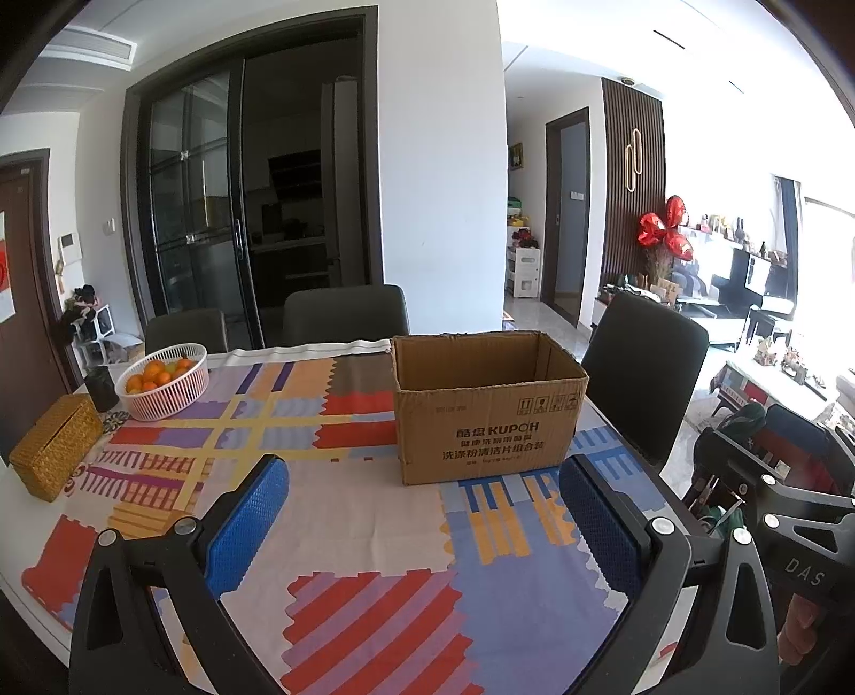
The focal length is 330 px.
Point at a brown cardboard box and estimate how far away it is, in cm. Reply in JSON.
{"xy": [482, 404], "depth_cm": 35.8}
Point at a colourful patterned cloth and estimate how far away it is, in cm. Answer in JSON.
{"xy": [375, 585], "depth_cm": 28.7}
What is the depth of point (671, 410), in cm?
65.9
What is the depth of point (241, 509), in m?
0.077
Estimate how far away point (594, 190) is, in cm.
222.0
